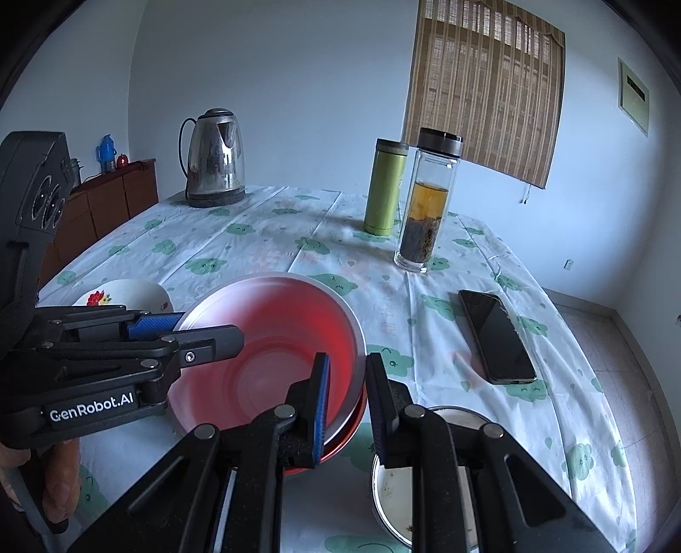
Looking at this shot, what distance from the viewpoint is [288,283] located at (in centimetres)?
16.5

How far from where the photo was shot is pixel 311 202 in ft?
2.017

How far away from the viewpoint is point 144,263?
33.5 centimetres

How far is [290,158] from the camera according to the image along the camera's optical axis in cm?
163.2

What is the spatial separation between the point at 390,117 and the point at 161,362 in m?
1.784

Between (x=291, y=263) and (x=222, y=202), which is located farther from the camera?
(x=222, y=202)

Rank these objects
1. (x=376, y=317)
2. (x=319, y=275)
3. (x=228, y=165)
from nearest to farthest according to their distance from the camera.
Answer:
(x=376, y=317) < (x=319, y=275) < (x=228, y=165)

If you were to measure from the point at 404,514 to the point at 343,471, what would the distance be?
57mm

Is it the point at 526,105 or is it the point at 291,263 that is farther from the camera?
the point at 526,105

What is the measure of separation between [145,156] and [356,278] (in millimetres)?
2613

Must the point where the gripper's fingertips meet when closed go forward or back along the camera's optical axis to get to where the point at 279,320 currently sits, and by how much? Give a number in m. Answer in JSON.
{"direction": "forward", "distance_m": 0.045}

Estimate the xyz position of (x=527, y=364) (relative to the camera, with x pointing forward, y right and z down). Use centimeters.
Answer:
(24.8, 22.1, 8.5)

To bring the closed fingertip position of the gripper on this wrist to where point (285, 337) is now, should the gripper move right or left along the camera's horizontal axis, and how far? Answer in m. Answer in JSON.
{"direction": "left", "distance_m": 0.041}

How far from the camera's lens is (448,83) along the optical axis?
1.201m

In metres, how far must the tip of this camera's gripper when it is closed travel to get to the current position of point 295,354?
0.056

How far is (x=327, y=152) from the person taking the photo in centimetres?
158.1

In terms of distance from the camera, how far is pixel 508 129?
1.272 meters

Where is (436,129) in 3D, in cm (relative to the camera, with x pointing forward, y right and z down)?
(141.2, 62.3, -109.0)

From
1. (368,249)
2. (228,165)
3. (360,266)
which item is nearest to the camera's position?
(360,266)

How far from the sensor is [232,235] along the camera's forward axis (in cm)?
43.0

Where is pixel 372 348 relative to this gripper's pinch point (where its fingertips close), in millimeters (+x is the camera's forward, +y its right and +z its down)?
(133, 29, 20)

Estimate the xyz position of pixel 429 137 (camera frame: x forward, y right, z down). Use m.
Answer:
(0.288, 0.114, -0.205)

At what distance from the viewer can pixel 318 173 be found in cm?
167.4

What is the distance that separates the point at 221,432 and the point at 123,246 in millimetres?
511

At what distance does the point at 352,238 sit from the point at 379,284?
144 mm

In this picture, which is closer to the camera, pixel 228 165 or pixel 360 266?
pixel 360 266

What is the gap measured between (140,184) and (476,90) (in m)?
2.732
